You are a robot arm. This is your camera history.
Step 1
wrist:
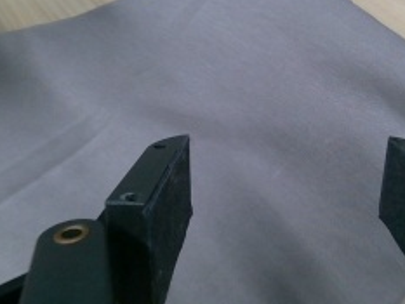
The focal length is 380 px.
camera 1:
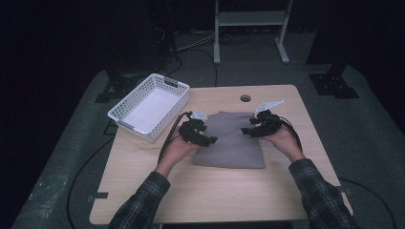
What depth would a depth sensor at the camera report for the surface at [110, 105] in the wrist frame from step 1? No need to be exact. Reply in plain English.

The depth is 213 millimetres.

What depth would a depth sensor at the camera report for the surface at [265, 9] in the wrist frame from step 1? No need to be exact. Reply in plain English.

Roughly 226 millimetres from the viewpoint.

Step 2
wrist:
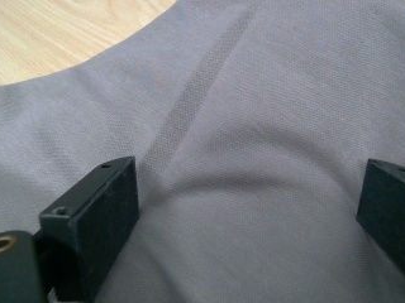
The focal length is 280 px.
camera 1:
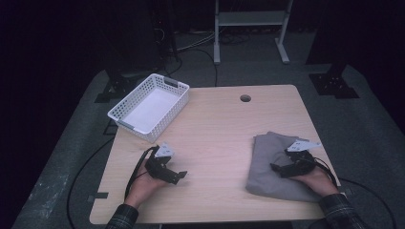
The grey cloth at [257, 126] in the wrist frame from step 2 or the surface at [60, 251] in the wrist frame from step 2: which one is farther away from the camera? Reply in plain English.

It would be the grey cloth at [257, 126] in the wrist frame from step 2.

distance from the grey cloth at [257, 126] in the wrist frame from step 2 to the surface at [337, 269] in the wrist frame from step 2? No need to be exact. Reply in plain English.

approx 59 millimetres

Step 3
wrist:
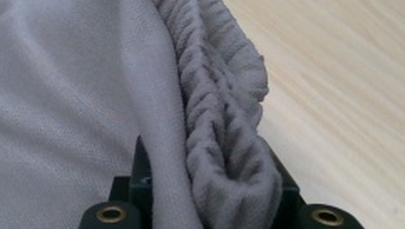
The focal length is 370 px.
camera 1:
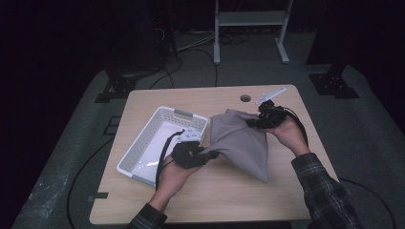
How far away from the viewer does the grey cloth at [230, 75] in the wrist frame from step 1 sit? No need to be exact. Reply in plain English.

The grey cloth at [230, 75] in the wrist frame from step 1 sits about 210 millimetres away.

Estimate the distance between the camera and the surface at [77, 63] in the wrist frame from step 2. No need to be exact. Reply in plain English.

I'd say 151 millimetres.

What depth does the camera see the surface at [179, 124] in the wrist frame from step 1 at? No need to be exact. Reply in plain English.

About 200 millimetres.

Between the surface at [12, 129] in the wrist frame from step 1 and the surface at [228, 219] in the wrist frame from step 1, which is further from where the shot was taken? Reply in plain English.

The surface at [12, 129] in the wrist frame from step 1 is deeper.

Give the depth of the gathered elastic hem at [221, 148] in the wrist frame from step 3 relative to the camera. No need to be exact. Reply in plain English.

I'd estimate 93 millimetres.

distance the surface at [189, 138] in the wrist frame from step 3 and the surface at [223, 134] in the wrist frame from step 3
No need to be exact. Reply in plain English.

Around 9 millimetres, point to point.

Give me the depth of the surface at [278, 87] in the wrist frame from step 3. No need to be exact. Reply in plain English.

About 263 millimetres.

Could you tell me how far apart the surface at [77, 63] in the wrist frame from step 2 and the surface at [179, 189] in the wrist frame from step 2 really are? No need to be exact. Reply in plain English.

Straight line: 96 millimetres.

